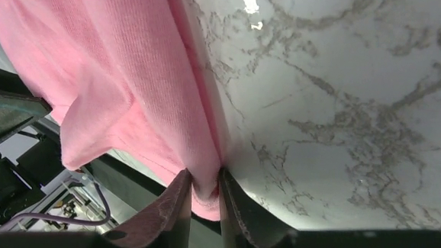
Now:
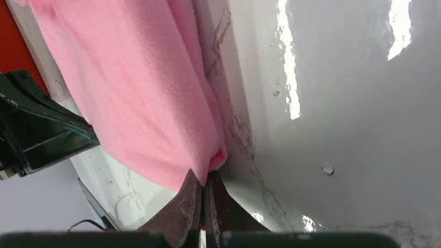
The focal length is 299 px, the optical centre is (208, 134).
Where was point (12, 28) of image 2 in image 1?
out of view
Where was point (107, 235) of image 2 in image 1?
on the gripper
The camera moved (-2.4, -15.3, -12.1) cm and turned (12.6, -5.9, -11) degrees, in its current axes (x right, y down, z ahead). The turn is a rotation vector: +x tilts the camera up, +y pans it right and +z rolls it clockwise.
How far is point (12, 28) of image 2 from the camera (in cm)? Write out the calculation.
Match in image 1: out of view, so can't triangulate
Depth by eye: about 47.5 cm
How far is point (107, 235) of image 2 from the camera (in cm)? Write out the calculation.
Match in image 1: it moves with the camera, so can't triangulate
Depth by eye: about 3.4 cm
